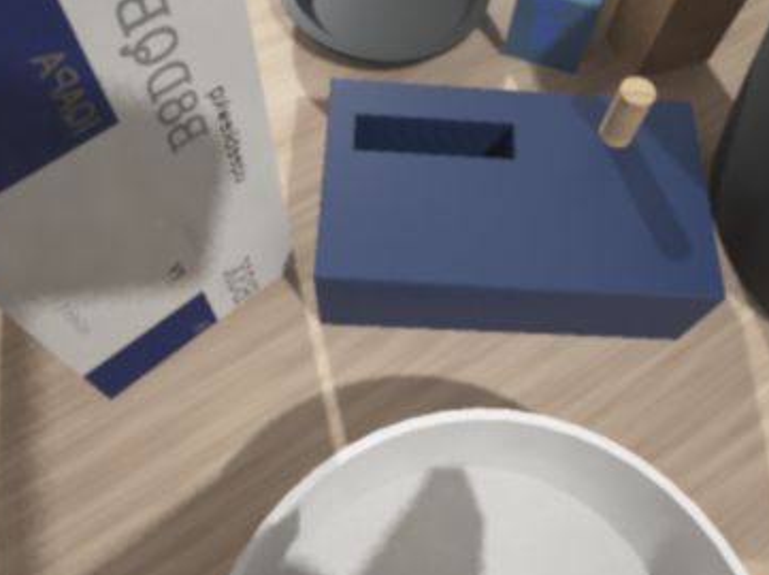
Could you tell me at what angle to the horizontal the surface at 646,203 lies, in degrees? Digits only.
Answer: 0
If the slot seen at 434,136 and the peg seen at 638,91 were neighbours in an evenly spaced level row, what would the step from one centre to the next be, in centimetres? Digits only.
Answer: 5
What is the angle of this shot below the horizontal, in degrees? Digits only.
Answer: 65
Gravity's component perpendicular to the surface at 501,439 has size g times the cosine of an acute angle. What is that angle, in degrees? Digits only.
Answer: 83
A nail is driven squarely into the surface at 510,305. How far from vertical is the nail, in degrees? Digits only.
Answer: 90
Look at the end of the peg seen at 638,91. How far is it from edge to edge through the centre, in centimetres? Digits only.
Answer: 1
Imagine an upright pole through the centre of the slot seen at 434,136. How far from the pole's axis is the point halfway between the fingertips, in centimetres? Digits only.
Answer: 12
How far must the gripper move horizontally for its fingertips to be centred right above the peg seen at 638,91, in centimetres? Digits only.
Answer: 13
